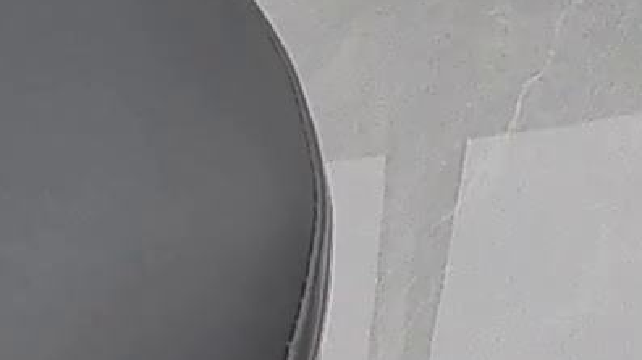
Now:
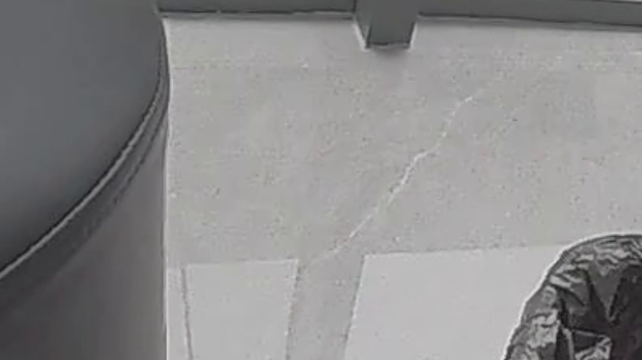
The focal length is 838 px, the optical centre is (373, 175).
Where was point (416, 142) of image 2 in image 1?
[522, 67]
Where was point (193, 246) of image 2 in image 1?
hidden
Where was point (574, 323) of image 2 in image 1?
out of view
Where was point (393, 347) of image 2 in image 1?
[537, 320]
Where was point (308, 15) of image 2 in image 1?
out of view
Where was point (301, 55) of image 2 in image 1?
out of view
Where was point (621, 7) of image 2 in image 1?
out of view
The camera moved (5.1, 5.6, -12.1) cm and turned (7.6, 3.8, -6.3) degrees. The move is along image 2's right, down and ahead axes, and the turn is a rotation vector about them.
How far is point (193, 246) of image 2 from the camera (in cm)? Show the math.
In image 1: hidden, so can't triangulate
Depth: about 82.0 cm
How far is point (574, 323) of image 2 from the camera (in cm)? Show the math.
In image 1: out of view, so can't triangulate
Depth: about 53.0 cm
